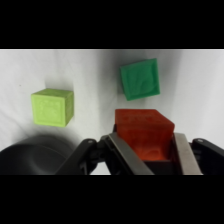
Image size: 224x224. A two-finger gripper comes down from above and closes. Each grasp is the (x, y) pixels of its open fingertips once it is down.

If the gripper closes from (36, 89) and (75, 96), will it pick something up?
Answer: Yes

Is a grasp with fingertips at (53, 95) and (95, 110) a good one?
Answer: No

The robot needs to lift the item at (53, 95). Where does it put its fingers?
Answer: [[34, 88], [78, 101]]

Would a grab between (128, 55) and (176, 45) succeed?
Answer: No

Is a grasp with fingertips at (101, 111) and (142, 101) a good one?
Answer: No

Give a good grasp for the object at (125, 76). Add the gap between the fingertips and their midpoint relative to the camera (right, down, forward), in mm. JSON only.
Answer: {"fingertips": [[115, 84], [159, 74]], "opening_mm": 77, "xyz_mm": [43, -59, 211]}

